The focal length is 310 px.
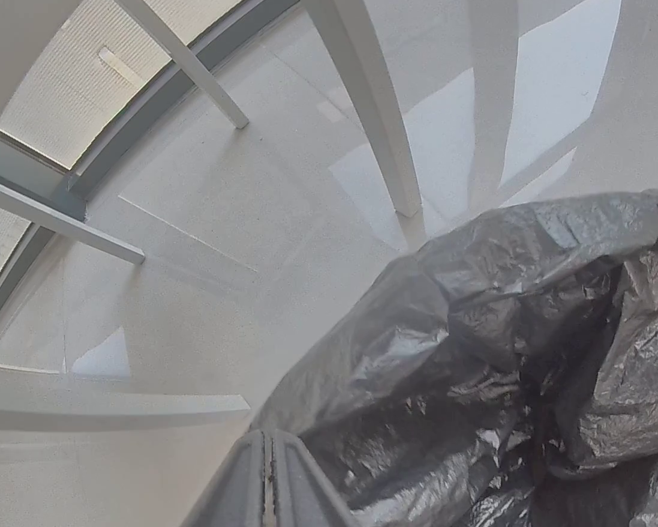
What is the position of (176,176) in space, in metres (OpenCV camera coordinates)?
(-0.309, -0.184, 0.575)

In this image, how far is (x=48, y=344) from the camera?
0.586 metres

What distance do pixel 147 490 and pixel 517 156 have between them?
0.709 metres

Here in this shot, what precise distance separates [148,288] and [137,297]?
0.034 metres

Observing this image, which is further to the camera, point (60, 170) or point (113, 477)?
point (60, 170)

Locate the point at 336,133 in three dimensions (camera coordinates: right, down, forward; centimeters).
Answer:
(1.6, -19.8, 46.1)

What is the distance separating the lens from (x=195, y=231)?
501 millimetres

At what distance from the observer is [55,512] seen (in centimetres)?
40.7

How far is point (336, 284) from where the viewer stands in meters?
0.382

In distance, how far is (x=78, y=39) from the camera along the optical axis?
0.475m

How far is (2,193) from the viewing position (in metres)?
0.274

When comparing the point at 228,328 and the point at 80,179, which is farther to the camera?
the point at 80,179

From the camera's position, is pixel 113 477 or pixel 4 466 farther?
pixel 4 466

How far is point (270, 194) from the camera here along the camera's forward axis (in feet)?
1.536

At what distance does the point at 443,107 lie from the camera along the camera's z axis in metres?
0.410

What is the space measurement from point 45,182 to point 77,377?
20.79 inches

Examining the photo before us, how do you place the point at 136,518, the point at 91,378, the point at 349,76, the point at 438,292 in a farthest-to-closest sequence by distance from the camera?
the point at 91,378, the point at 136,518, the point at 349,76, the point at 438,292

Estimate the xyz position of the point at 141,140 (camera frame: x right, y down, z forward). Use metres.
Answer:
(-0.480, -0.334, 0.686)

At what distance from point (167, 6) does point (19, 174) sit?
0.561m

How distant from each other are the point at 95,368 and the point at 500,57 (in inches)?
35.66

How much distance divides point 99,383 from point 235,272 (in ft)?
1.252

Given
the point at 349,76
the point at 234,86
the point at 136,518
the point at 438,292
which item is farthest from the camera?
the point at 234,86

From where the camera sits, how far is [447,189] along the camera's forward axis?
37.3 centimetres
